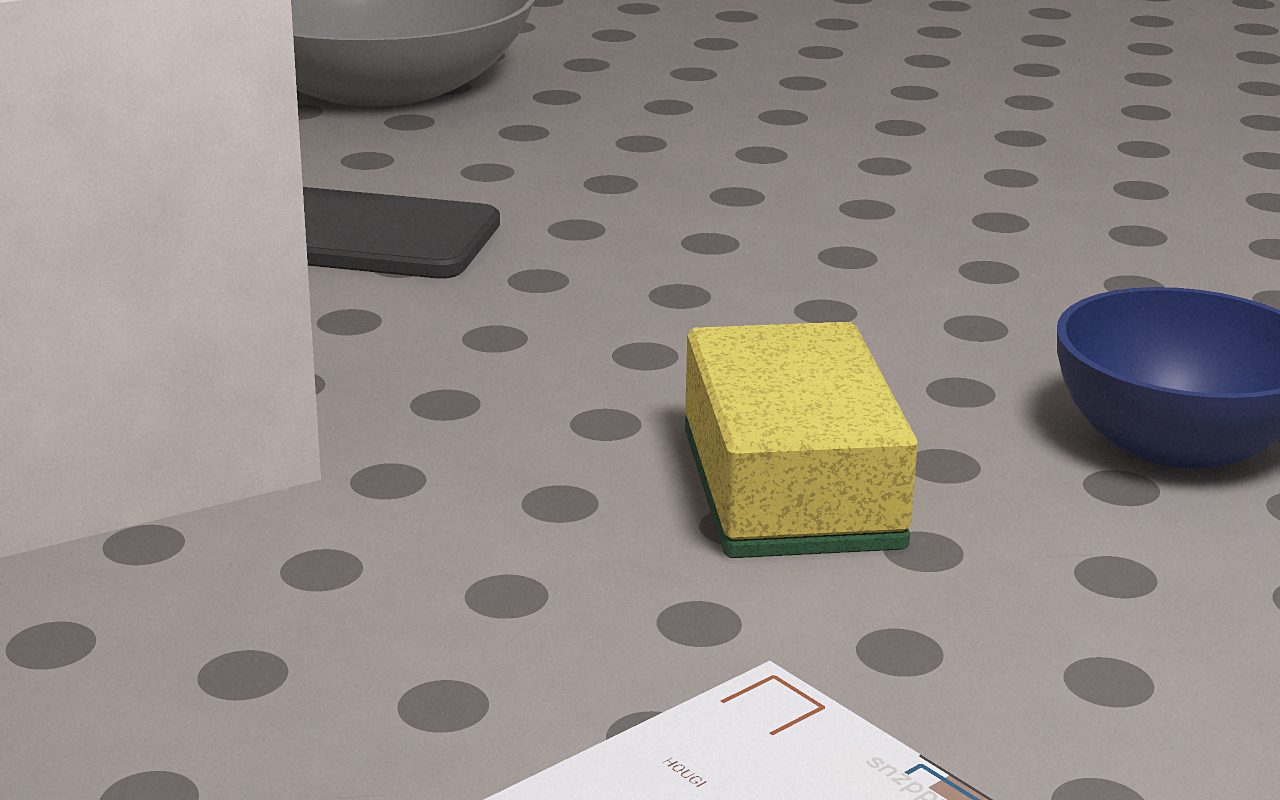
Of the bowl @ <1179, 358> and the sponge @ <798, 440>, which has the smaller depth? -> the sponge
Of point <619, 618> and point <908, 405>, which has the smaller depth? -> point <619, 618>
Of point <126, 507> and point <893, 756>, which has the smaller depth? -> point <893, 756>
